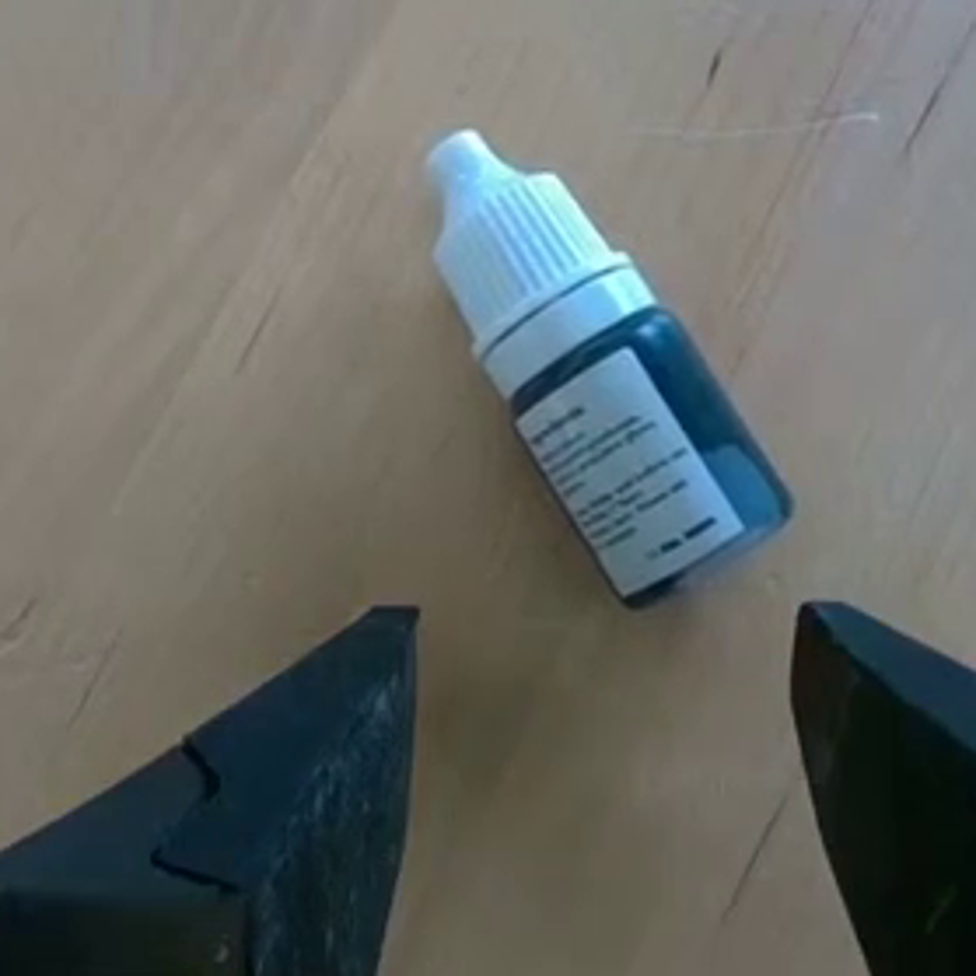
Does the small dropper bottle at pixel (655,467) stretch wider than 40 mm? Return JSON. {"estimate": false}
